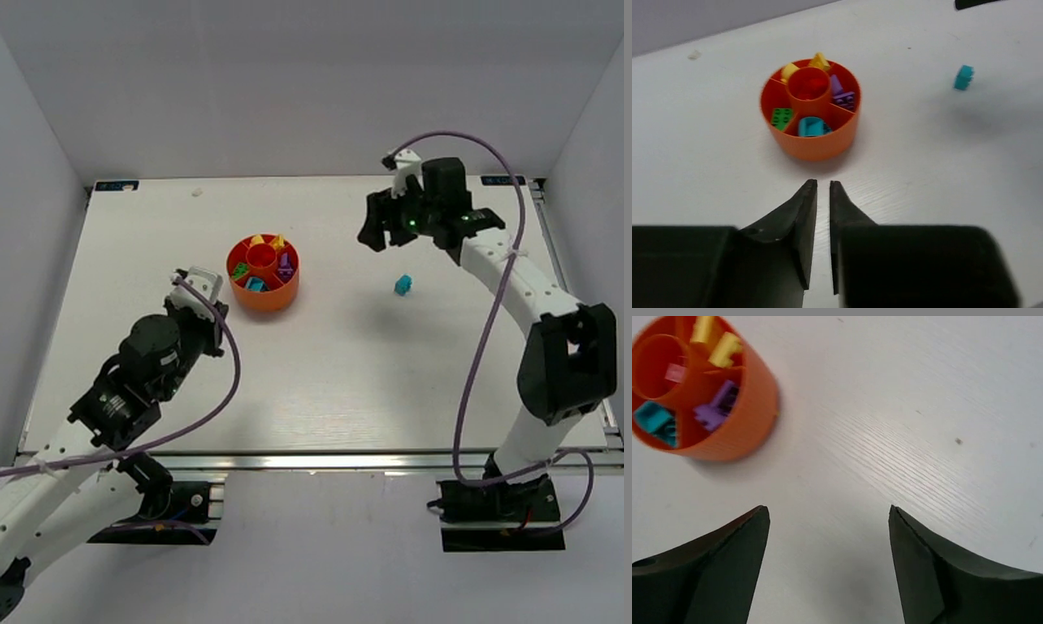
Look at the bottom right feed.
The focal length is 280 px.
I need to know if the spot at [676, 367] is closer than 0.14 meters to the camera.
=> no
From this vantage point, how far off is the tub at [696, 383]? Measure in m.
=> It's 0.264 meters away.
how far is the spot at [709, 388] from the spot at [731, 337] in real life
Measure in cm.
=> ~5.2 centimeters
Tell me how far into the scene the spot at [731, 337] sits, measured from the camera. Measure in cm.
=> 26.3 centimeters or so.
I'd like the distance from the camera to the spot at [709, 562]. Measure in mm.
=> 83 millimeters from the camera.
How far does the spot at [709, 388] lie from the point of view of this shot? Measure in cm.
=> The depth is 27.8 centimeters.
